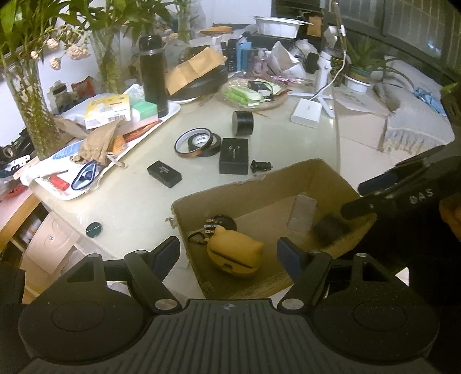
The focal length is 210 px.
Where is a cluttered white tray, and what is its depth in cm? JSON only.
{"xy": [170, 110], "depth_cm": 58.5}
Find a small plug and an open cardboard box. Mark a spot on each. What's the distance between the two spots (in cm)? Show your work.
Small plug: pixel (260, 166), depth ≈ 39.4 cm
Open cardboard box: pixel (259, 184), depth ≈ 29.5 cm
Difference in the image plane ≈ 4.1 cm
Depth difference = 39.4 - 29.5 = 9.9 cm
Total distance = √(difference in the image plane² + depth difference²) = √(4.1² + 9.9²) = 10.7 cm
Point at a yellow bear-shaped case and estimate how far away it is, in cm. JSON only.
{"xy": [235, 254], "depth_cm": 22.9}
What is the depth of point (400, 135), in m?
1.087
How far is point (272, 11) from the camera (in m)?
1.077
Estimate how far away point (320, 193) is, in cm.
32.3
